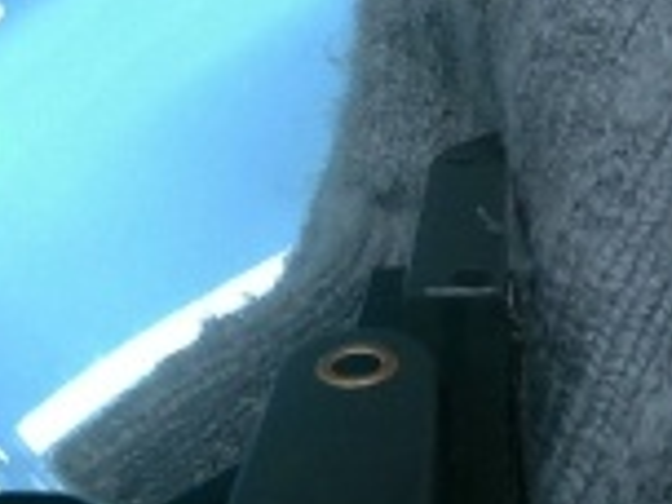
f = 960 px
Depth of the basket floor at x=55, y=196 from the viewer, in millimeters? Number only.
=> 219
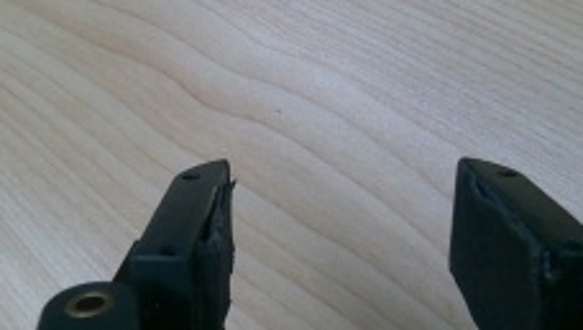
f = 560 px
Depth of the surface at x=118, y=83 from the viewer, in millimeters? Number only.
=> 188
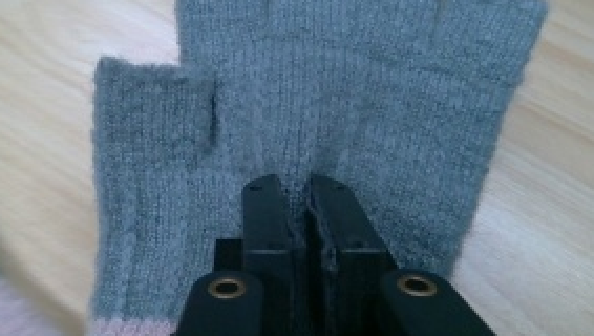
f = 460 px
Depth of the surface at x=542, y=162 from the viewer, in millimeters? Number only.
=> 193
